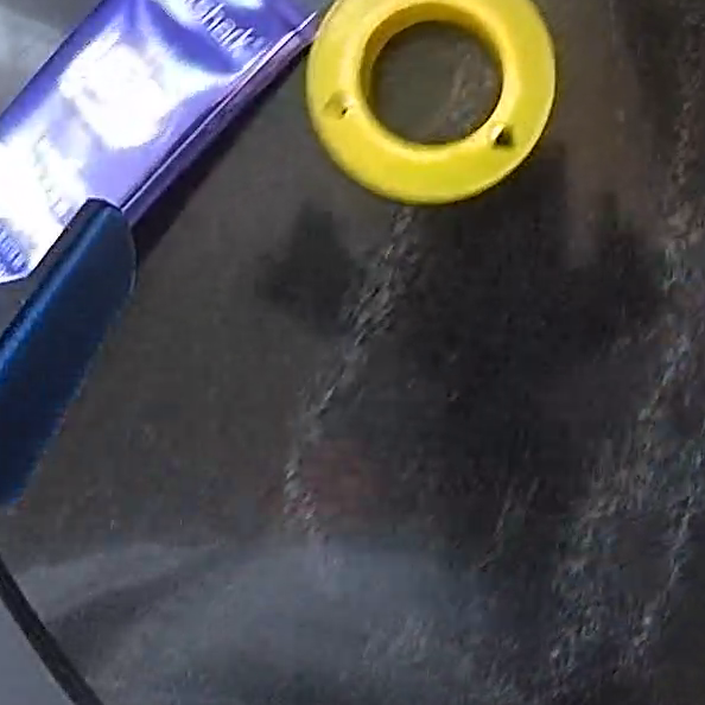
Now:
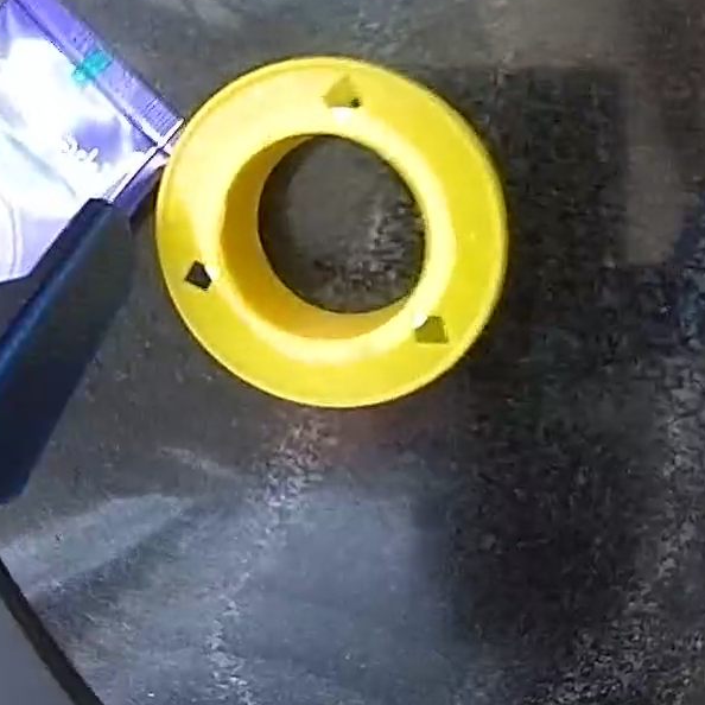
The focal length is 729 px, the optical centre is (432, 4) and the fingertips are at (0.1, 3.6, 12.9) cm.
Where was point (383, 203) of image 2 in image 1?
[463, 71]
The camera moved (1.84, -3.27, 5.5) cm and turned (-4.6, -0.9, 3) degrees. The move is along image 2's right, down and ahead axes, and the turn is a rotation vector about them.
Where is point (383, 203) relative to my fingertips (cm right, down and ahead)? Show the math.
In image 1: (463, 71)
Lens distortion: small
Corrected for the turn = (463, 71) rotated by (4.6, 0.9, -3) degrees = (476, 10)
Parallax in y = 10 - 203 = -193 px
Pixels from centre = 10 - 4 = 6 px
Depth = (focal length * move down - pixels from centre * move ahead) / parallax = (729 * (-3.27) - 6 * 5.5) / (-193) = (-2383.83 - 33) / (-193) = -2416.83 / (-193) = 12.5 cm
Right of the camera = (x - centre x) * depth / focal length = (383 - 432) * 12.5 / 729 = -0.8 cm
Down from the camera = (y - centre y) * depth / focal length = (203 - 4) * 12.5 / 729 = 3.4 cm
From the fingertips = (right, down, depth) - fingertips = (-0.8, 3.4, 12.5) - (0.1, 3.6, 12.9) = (-0.9, -0.2, -0.4) cm
Is that point where the fingertips would close? yes
